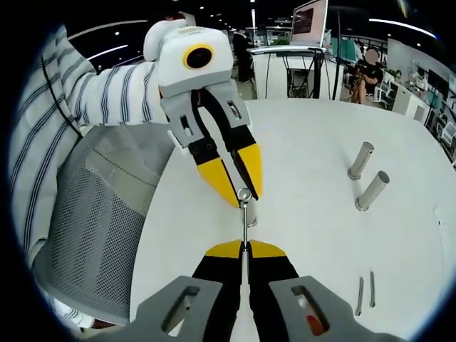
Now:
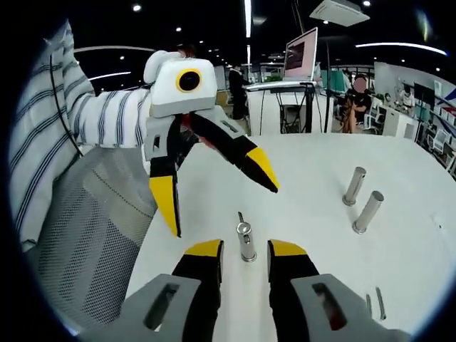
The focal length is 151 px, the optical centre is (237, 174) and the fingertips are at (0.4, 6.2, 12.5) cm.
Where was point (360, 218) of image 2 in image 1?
[363, 195]
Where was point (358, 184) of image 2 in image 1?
[364, 160]
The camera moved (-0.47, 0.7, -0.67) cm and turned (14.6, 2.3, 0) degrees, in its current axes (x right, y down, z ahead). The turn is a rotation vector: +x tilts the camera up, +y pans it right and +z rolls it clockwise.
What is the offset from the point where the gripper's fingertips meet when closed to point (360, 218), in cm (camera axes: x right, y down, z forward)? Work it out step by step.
Same point in image 1: (363, 195)
Lens distortion: too large to triangulate
Depth ~ 15.0 cm
Right of the camera ~ 16.7 cm
Down from the camera ~ 6.0 cm
Offset = (right, down, depth) - fingertips = (16.7, 6.0, 15.0) - (0.4, 6.2, 12.5) = (16.3, -0.2, 2.5) cm
Between the fingers? no
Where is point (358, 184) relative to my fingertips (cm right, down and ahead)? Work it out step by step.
Same point in image 1: (364, 160)
Lens distortion: too large to triangulate
Depth ~ 17.6 cm
Right of the camera ~ 18.2 cm
Down from the camera ~ 1.5 cm
Offset = (right, down, depth) - fingertips = (18.2, 1.5, 17.6) - (0.4, 6.2, 12.5) = (17.8, -4.7, 5.1) cm
Between the fingers? no
